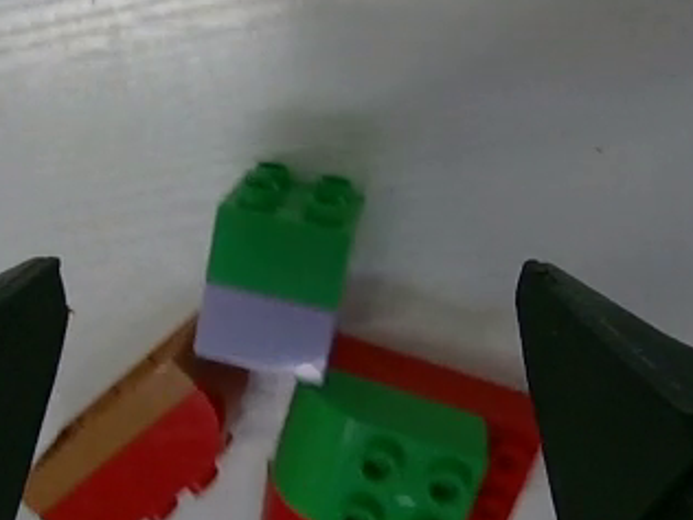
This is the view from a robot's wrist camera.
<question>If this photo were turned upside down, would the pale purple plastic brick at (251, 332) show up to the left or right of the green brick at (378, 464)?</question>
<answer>Right.</answer>
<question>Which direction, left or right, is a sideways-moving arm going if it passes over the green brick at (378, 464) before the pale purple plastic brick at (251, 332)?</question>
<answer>Left.</answer>
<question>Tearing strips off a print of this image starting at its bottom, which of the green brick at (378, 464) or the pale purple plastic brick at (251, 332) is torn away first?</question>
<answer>The green brick.</answer>
